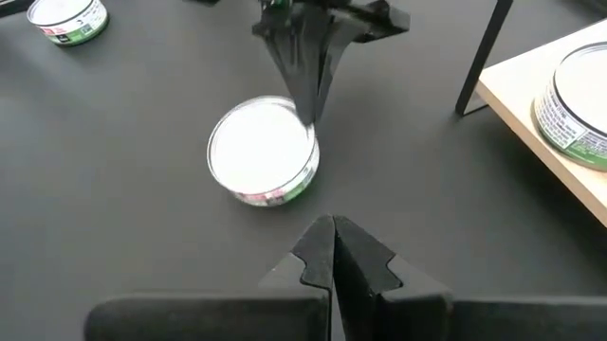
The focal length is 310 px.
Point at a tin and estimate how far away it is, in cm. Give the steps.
Position in the image: (262, 148)
Edges: (230, 112), (299, 194)
Apparent size = √((299 - 230)² + (194 - 112)²) = 107 px
Actual size ≈ 8.9 cm
Distance from the camera = focal length × actual size / apparent size = 310 × 8.9 / 107 = 25.8 cm
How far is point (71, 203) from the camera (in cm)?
28.7
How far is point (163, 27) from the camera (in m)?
0.399
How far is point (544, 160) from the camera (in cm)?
21.7
